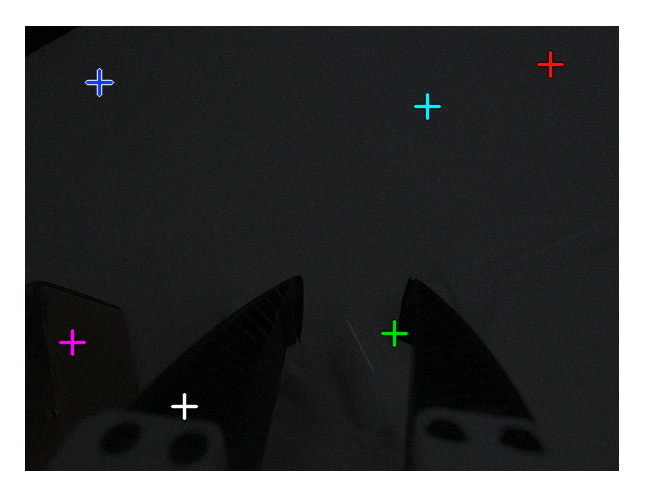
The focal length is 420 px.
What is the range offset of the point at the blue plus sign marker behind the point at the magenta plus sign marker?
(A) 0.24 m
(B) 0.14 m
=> (B) 0.14 m
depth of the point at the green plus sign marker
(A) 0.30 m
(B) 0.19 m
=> (B) 0.19 m
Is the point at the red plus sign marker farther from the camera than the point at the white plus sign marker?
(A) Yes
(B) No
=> (A) Yes
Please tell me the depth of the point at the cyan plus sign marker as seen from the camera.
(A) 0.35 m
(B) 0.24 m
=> (B) 0.24 m
